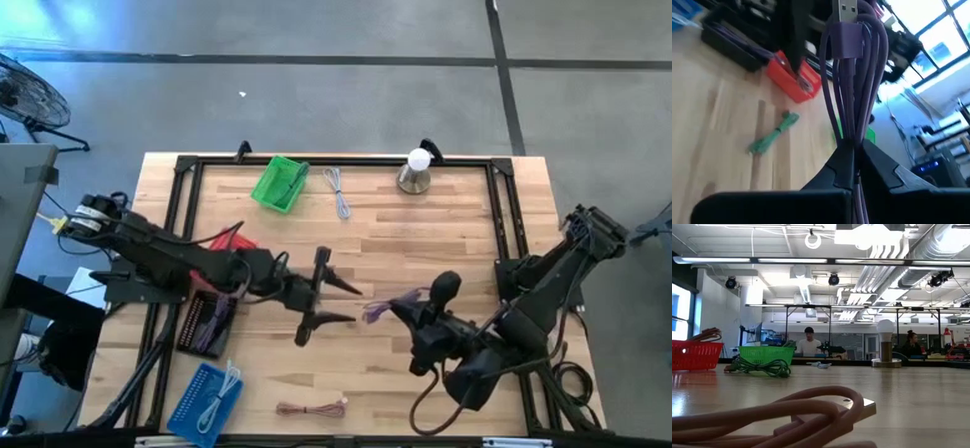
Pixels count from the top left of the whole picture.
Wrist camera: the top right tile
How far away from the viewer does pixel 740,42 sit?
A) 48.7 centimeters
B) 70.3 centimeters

A

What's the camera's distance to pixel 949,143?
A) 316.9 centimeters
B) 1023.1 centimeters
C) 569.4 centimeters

A

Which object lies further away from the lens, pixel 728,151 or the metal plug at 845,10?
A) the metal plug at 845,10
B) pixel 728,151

B

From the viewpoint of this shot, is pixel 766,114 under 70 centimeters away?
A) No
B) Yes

B

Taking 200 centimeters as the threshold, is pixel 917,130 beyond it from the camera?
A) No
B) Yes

B

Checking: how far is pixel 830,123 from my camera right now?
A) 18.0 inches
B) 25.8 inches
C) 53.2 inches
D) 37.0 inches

B

